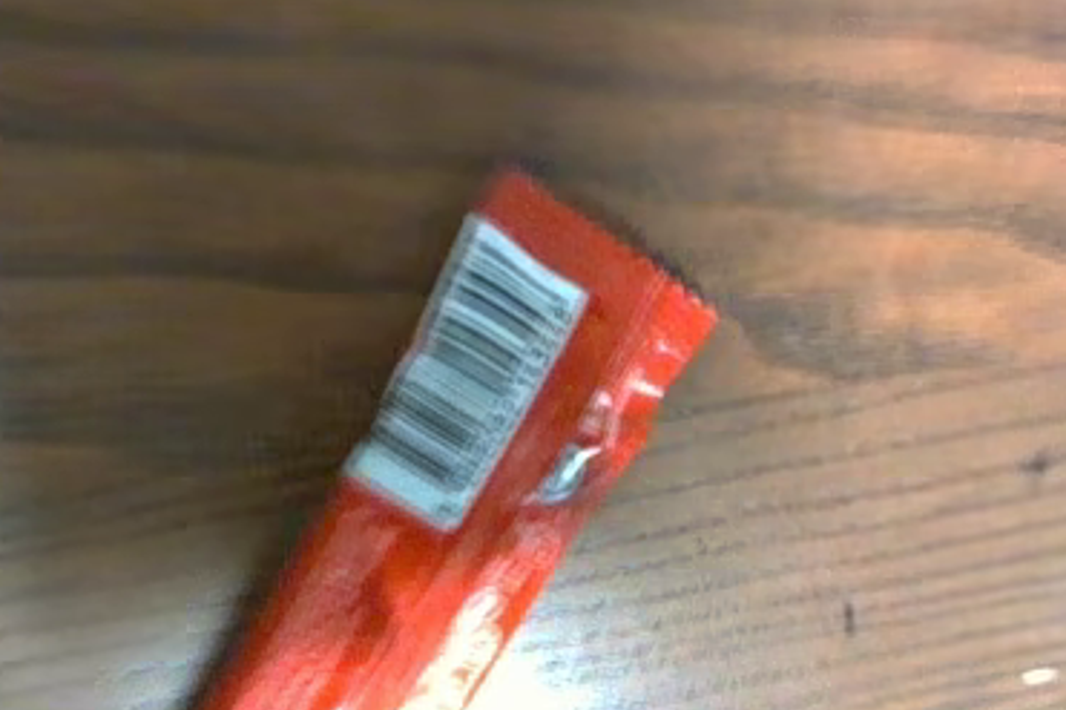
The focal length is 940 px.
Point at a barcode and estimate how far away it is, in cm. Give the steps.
Pixel: (507, 309)
Opposite edges: (404, 507), (529, 257)
Apparent size = √((529 - 404)² + (507 - 257)²) = 280 px
Real size ≈ 3.2 cm
Depth = focal length · real size / apparent size = 940 · 3.2 / 280 = 10.7 cm
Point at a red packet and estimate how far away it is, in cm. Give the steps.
Pixel: (558, 337)
Opposite edges: (290, 563), (481, 675)
Apparent size = √((481 - 290)² + (675 - 563)²) = 221 px
Real size ≈ 2.8 cm
Depth = focal length · real size / apparent size = 940 · 2.8 / 221 = 11.9 cm
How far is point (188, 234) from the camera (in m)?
0.107
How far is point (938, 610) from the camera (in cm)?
14.5
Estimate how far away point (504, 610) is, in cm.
11.7
